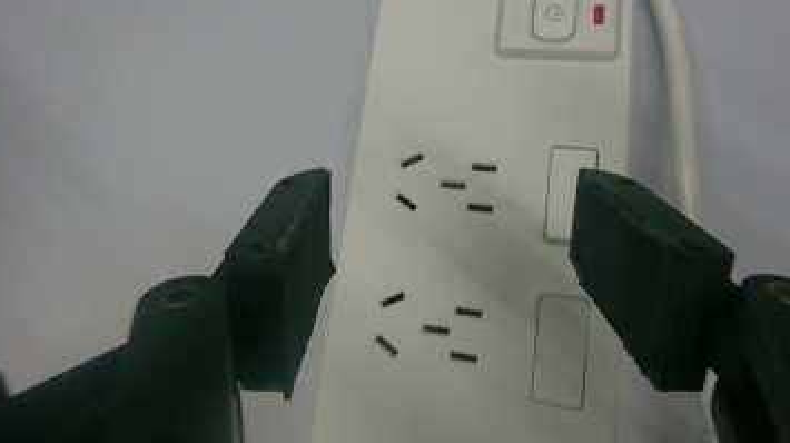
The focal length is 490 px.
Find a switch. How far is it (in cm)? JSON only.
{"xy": [557, 225], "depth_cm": 13.9}
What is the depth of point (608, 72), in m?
0.147
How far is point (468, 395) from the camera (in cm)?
13.3
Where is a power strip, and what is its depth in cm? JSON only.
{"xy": [472, 352], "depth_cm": 13.6}
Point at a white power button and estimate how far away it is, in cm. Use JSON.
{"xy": [555, 1], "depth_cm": 15.5}
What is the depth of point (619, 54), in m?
0.148
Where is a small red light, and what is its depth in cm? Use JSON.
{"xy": [601, 7], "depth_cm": 15.2}
